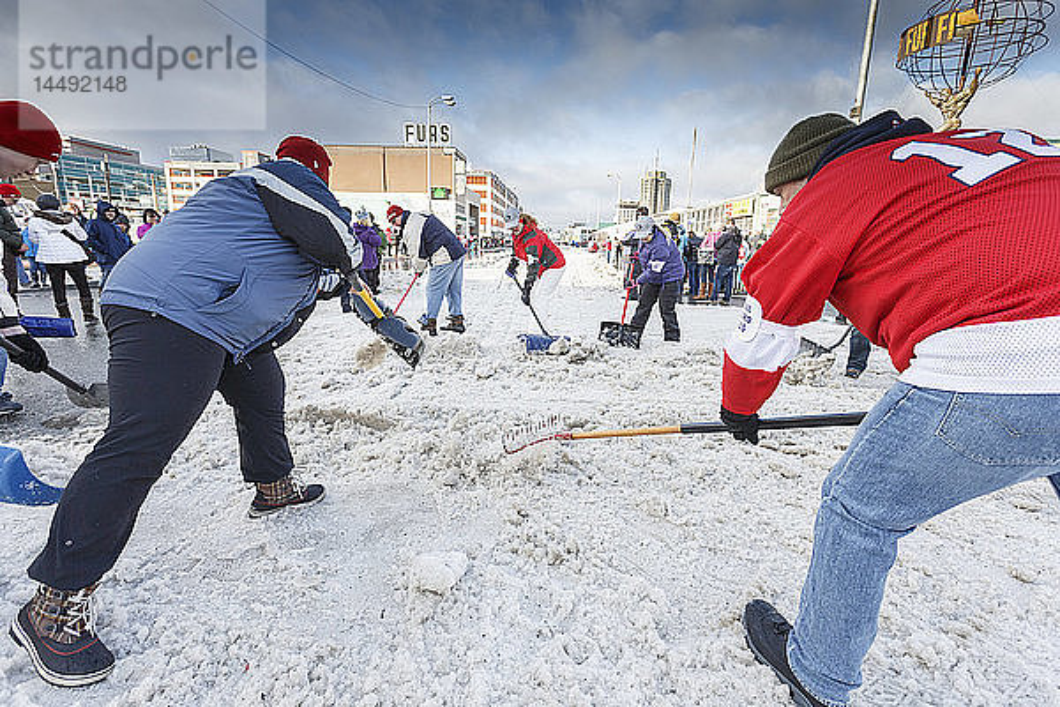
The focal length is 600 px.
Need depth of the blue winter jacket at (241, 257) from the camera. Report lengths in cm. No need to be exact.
About 155 cm
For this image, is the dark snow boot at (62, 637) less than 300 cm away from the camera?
Yes
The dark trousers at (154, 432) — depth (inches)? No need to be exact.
About 56 in
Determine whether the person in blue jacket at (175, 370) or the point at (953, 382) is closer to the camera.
The point at (953, 382)
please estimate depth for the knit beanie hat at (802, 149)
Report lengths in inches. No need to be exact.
About 55 in
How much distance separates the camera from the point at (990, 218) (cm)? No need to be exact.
About 107 cm
